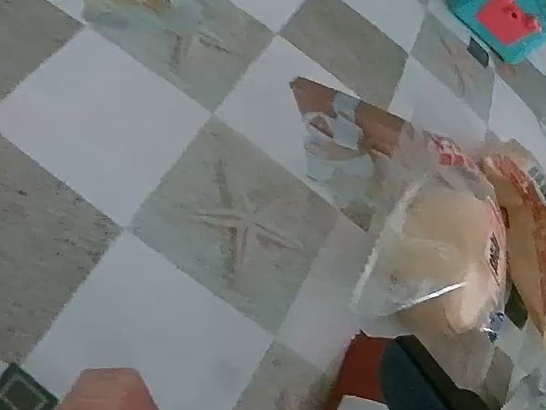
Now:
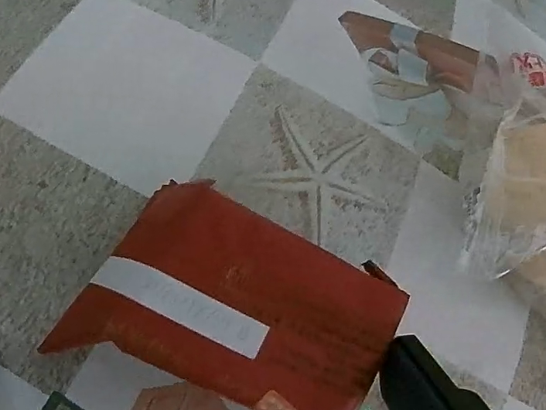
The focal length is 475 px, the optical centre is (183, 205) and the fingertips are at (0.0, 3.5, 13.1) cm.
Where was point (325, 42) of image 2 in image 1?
[273, 102]
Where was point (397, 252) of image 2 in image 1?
[304, 287]
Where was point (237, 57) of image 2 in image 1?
[195, 107]
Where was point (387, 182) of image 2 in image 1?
[306, 228]
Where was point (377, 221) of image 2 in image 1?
[292, 259]
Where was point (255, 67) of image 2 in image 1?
[209, 118]
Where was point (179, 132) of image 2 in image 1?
[138, 165]
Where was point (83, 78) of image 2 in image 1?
[66, 109]
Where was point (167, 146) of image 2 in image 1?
[127, 176]
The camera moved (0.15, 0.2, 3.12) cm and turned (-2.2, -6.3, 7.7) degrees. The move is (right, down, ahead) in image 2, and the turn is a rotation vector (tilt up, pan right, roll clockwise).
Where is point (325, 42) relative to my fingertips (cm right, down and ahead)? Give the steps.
Match in image 1: (273, 102)
Lens distortion: too large to triangulate
Estimated depth: about 16.3 cm
Right of the camera: about 5.2 cm
Down from the camera: about -6.0 cm
Offset = (right, down, depth) - fingertips = (5.2, -6.0, 16.3) - (0.0, 3.5, 13.1) = (5.2, -9.5, 3.2) cm
Would the fingertips close on that exact spot? no
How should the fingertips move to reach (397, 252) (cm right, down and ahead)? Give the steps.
Match in image 1: (304, 287)
Lens distortion: too large to triangulate
Estimated depth: about 13.8 cm
Right of the camera: about 6.7 cm
Down from the camera: about 1.5 cm
Offset = (right, down, depth) - fingertips = (6.7, 1.5, 13.8) - (0.0, 3.5, 13.1) = (6.7, -2.0, 0.7) cm
Would the fingertips close on that exact spot? no
